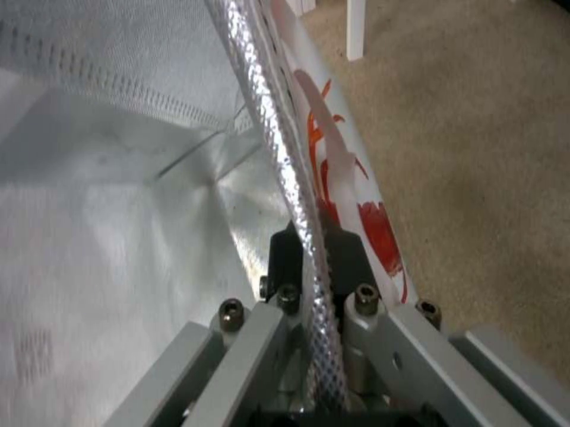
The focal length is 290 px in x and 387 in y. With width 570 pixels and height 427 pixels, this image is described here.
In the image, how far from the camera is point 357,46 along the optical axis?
90.6cm

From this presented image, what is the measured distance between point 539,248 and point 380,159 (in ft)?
1.087

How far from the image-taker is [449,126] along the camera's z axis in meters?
0.715

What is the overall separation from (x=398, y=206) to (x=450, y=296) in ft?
0.575

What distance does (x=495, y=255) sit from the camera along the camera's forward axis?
21.19 inches

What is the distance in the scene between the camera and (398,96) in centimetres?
80.5

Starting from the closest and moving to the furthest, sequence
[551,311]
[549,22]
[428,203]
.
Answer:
[551,311]
[428,203]
[549,22]

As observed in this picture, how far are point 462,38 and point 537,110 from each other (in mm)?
286

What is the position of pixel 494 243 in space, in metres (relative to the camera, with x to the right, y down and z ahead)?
(0.404, 0.040, 0.550)

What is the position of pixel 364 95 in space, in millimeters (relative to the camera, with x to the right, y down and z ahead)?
(232, -264, 837)

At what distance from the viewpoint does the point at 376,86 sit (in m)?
0.845

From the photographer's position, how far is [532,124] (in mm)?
661

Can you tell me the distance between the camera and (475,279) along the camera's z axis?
1.718ft

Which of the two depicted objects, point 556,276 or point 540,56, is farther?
point 540,56

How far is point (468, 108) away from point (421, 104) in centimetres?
11.1

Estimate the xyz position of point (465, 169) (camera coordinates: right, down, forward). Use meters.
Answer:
(0.408, -0.079, 0.645)

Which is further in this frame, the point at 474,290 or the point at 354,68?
the point at 354,68

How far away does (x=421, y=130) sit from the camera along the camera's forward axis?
28.64 inches

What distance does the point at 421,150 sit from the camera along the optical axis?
2.276 ft

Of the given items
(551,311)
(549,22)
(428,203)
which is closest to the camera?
(551,311)

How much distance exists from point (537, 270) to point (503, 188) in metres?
0.148

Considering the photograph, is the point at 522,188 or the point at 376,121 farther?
the point at 376,121

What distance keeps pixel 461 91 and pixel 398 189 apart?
31.6 cm
